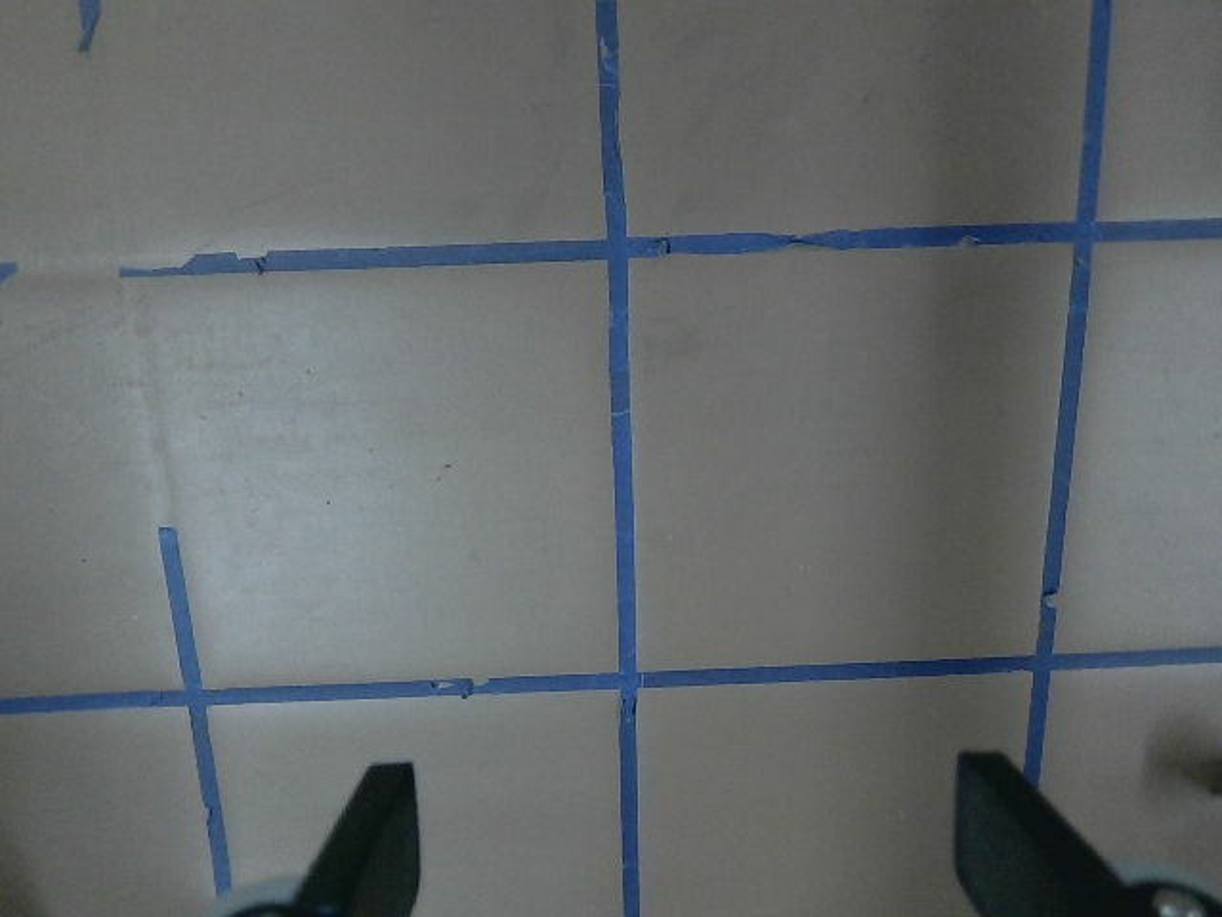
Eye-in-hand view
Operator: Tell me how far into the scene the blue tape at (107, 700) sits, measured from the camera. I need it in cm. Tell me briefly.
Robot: The camera is 49.9 cm from the blue tape at (107, 700).
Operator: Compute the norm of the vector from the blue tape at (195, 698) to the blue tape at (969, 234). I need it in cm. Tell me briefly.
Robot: Roughly 48.7 cm in a straight line.
